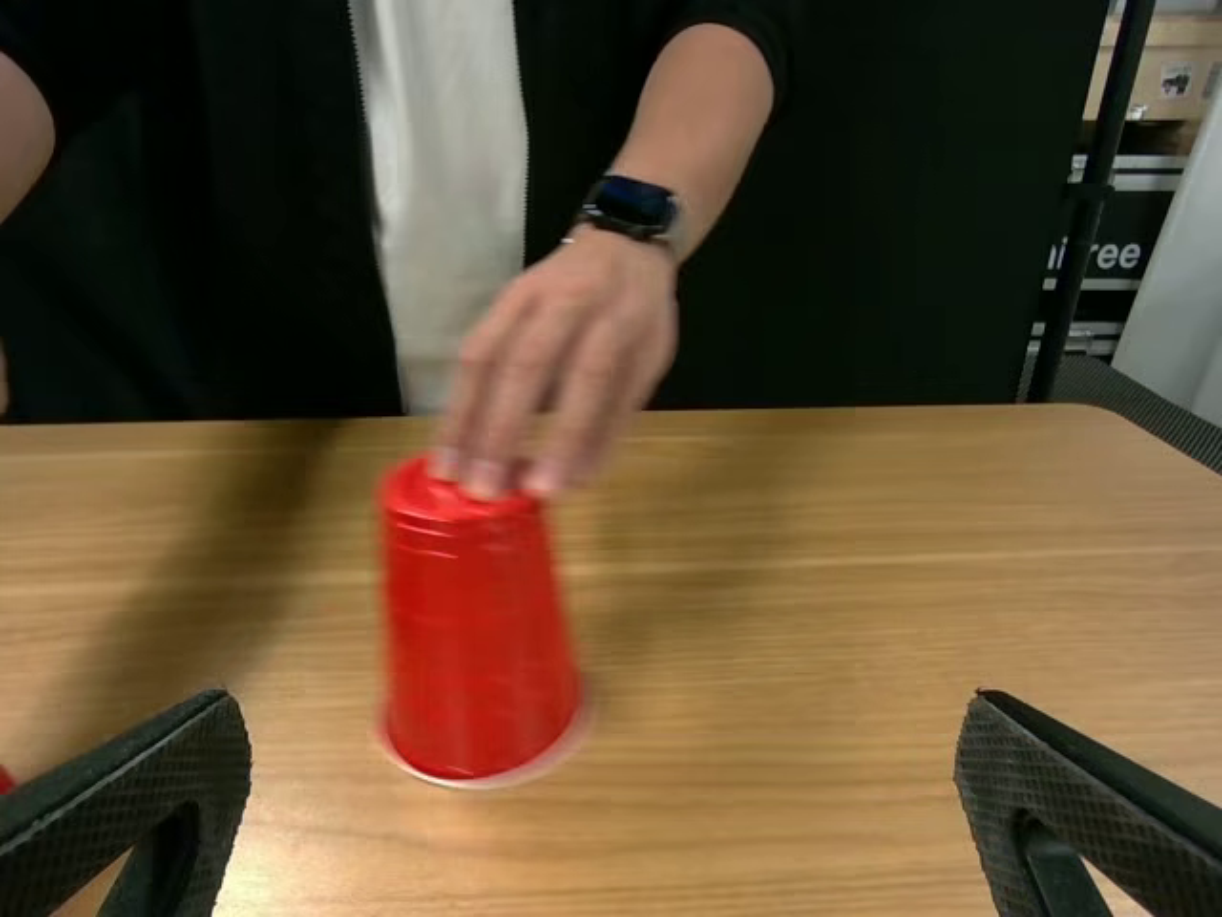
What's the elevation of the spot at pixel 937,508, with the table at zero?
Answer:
~0.0 in.
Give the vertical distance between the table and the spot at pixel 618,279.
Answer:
~6.8 in.
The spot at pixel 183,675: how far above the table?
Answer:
~0.0 in.
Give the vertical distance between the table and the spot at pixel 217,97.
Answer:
~9.9 in.
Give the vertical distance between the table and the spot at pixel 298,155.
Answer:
~8.3 in.
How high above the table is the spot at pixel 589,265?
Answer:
~7.1 in.
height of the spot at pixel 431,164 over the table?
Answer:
~7.9 in.
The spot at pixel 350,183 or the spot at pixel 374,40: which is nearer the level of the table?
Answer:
The spot at pixel 350,183.
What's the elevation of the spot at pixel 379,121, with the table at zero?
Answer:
~9.1 in.
